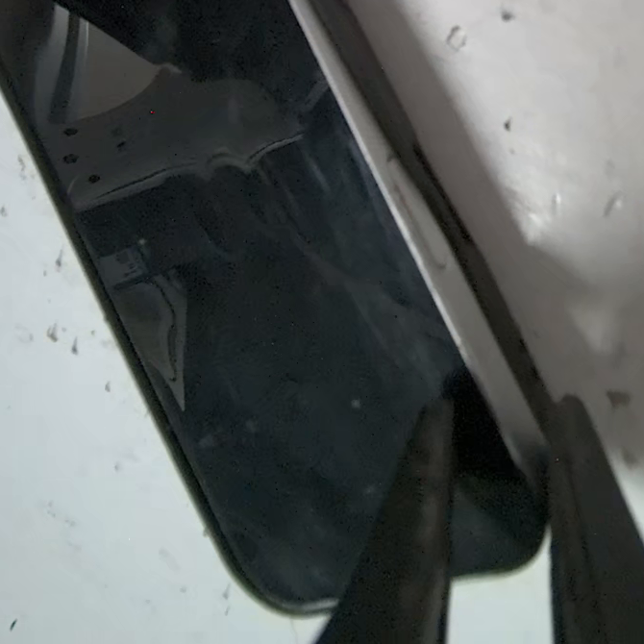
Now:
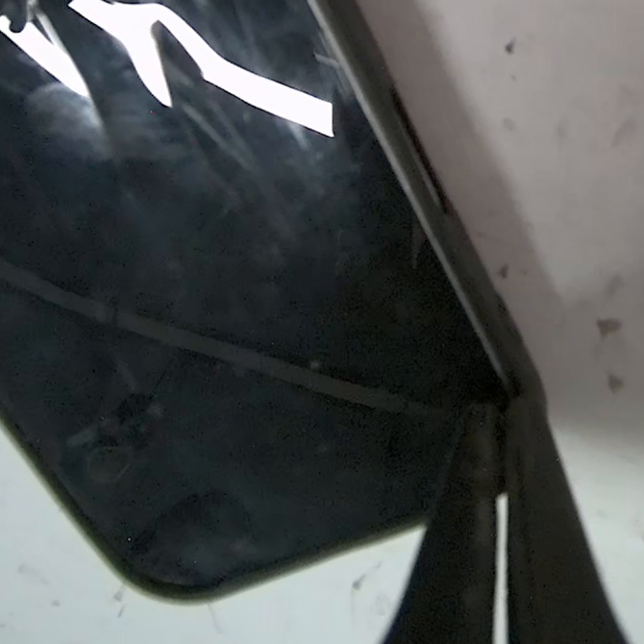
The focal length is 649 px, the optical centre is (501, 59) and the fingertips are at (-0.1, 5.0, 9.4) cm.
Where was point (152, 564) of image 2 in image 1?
[256, 572]
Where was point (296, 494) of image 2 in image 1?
[349, 531]
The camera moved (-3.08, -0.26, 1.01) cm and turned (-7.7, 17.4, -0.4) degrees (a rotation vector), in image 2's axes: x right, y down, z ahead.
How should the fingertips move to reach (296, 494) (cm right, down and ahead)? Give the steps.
Match in image 1: (349, 531)
Lens distortion: small
Without the rotation = (349, 531) rotated by (7.7, -17.4, 0.4) degrees = (139, 454)
Shift in x = 139 − 296 = -157 px
Pixels from centre = 139 − 501 = -362 px
Depth = (focal length × move right − pixels from centre × move ahead) ÷ shift = (649 × (-3.08) − (-362) × 1.01) ÷ (-157) = (-1998.92 − (-365.62)) ÷ (-157) = -1633.3 ÷ (-157) = 10.4 cm
Right of the camera ≈ -3.3 cm
Down from the camera ≈ 6.5 cm
Offset = (right, down, depth) − fingertips = (-3.3, 6.5, 10.4) − (-0.1, 5.0, 9.4) = (-3.2, 1.5, 1.0) cm
Between the fingers? maybe
